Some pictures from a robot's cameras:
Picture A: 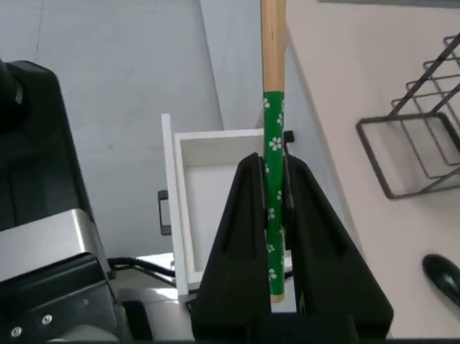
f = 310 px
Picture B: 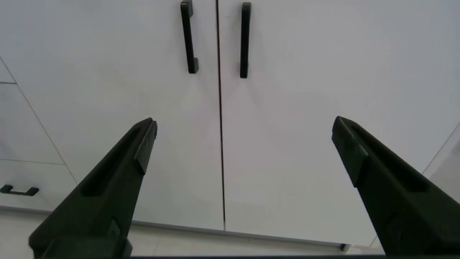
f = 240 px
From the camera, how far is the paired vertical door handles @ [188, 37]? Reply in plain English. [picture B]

Approximately 32.9 centimetres.

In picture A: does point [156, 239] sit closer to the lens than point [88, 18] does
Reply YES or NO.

YES

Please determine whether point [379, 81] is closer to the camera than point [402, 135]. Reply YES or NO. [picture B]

YES

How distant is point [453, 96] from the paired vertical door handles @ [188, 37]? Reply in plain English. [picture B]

Estimated: 42.2 centimetres.

